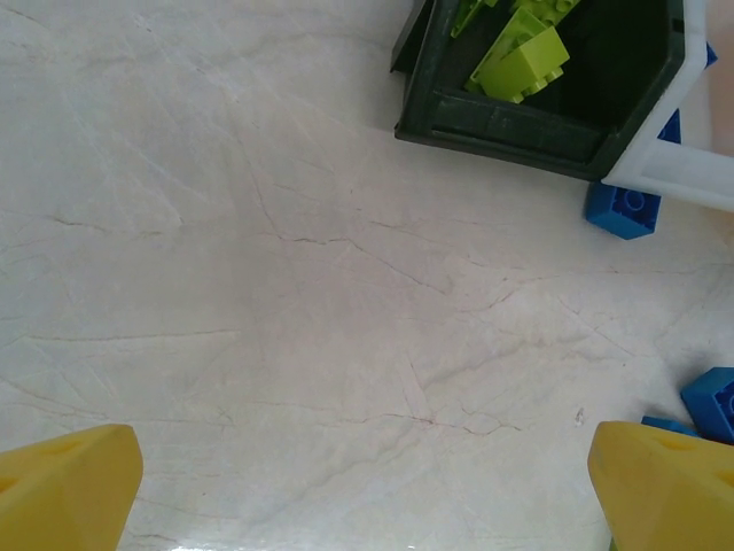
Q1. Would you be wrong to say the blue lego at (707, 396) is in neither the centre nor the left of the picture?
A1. no

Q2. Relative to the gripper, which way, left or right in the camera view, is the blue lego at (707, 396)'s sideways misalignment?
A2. right

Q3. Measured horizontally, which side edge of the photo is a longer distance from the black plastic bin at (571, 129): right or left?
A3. left

